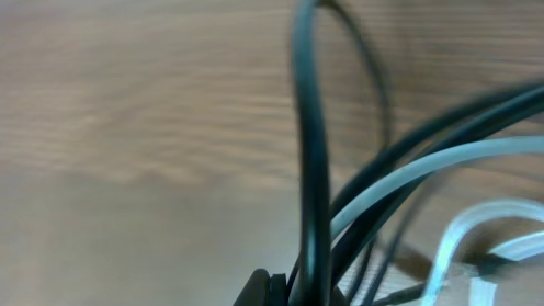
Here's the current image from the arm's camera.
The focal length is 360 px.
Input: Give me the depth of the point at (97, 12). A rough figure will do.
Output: 34 cm
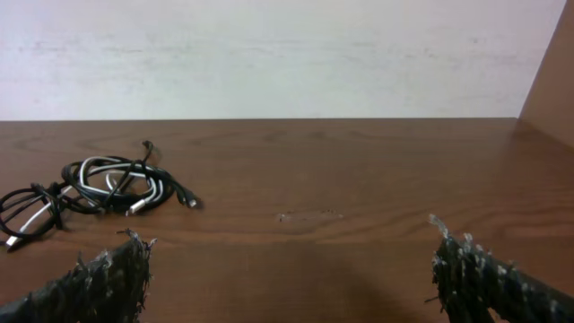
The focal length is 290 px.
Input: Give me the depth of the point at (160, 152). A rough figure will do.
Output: 49 cm
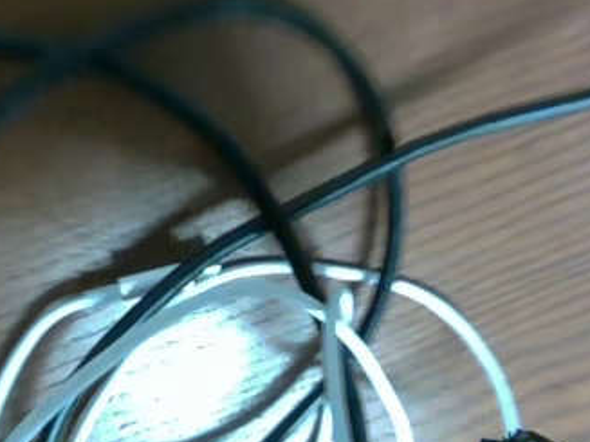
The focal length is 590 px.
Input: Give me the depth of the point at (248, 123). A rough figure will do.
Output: 13 cm
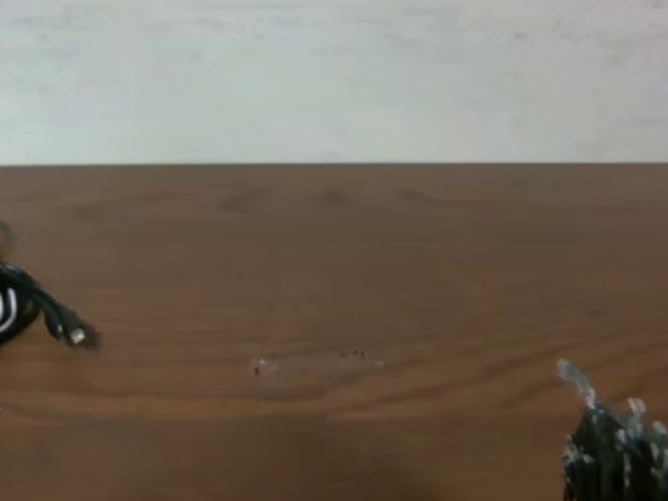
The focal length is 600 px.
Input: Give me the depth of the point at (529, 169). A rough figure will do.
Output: 66 cm
